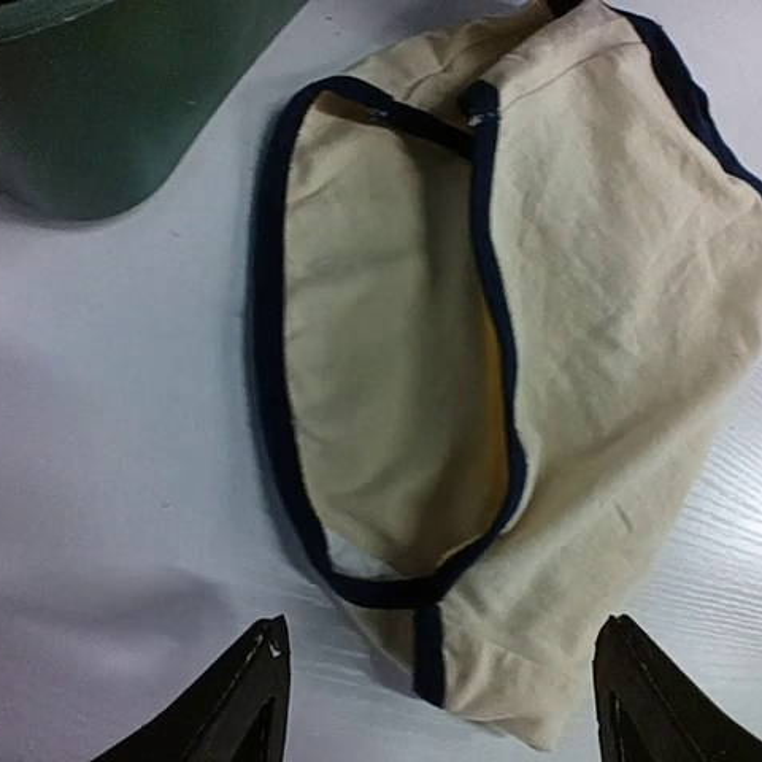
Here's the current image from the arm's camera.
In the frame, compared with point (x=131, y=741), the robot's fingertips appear higher.
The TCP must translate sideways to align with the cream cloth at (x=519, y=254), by 22 mm right.
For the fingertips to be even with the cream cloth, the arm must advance 88 mm.
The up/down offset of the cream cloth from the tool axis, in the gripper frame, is 53 mm up.
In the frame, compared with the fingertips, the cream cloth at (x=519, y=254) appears higher.
